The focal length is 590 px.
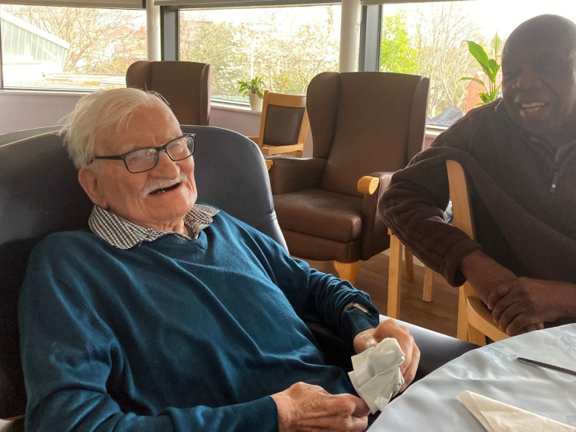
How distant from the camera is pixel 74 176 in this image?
1.16 metres

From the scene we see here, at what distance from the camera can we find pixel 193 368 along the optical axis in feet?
3.52

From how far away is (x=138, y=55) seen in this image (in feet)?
20.0

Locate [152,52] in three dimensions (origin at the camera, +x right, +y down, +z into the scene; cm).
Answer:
(-131, -158, 580)

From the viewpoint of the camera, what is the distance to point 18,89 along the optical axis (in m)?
6.12

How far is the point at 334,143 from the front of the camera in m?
3.35

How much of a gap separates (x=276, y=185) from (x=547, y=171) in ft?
5.84

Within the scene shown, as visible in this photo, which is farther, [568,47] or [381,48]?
[381,48]

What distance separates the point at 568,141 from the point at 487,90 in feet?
6.74

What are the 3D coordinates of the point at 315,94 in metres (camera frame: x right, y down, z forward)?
(0.16, -0.69, 3.34)

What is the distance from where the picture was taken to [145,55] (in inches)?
240

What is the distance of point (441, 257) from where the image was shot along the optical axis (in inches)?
59.9

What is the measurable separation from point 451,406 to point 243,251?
0.68m

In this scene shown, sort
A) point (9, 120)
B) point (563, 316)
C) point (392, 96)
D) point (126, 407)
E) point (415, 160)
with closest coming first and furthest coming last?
point (126, 407) → point (563, 316) → point (415, 160) → point (392, 96) → point (9, 120)

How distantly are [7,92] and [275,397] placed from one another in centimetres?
583

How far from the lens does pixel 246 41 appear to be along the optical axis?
5.24 meters

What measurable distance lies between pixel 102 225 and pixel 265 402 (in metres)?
0.46

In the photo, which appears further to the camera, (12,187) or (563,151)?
(563,151)

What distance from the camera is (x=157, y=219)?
1209mm

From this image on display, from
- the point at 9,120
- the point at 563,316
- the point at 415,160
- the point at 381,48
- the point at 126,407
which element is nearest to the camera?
the point at 126,407

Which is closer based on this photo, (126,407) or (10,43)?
(126,407)

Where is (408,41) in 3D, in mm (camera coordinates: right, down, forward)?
(842, -1221, 4102)

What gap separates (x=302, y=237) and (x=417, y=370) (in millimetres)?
1647
